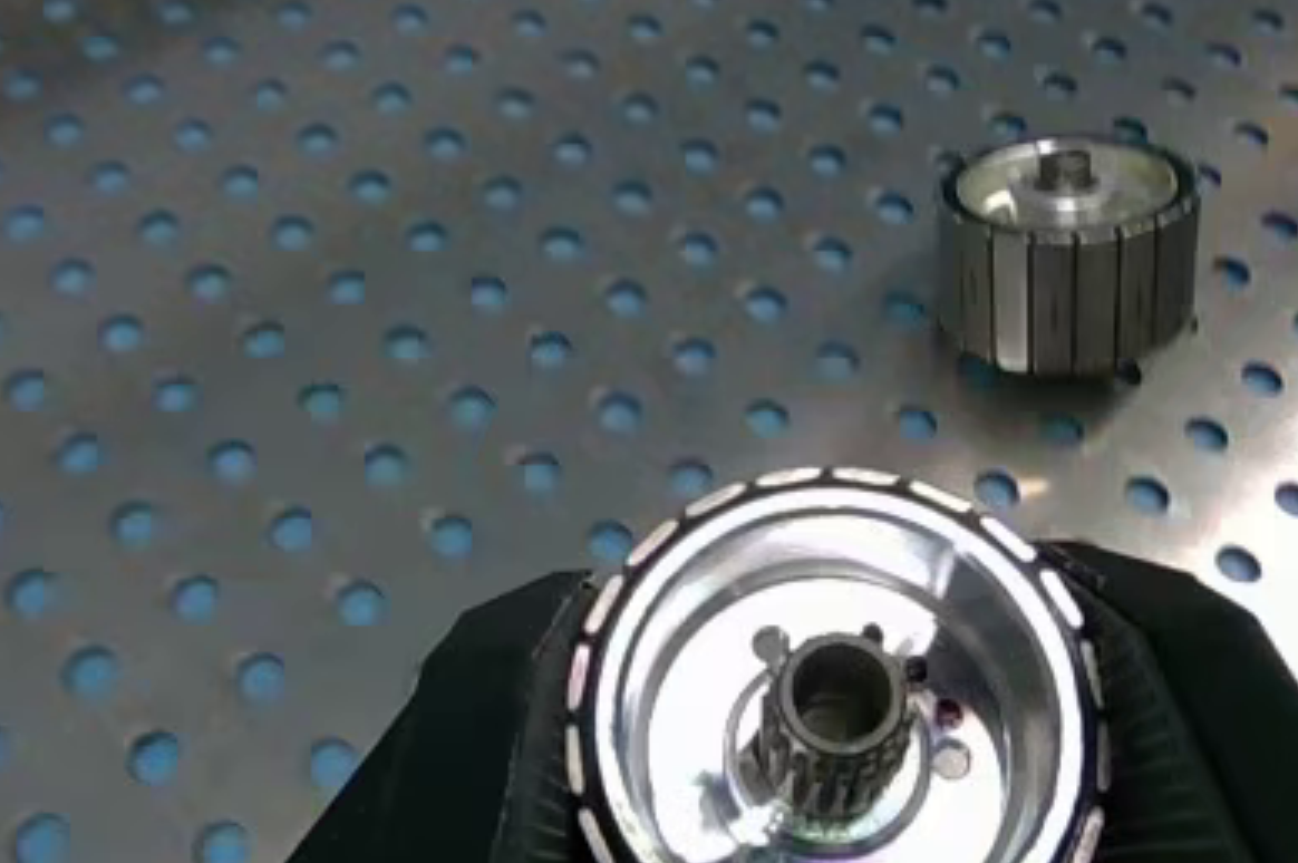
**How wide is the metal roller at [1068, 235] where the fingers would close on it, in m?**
Looks like 0.037 meters.

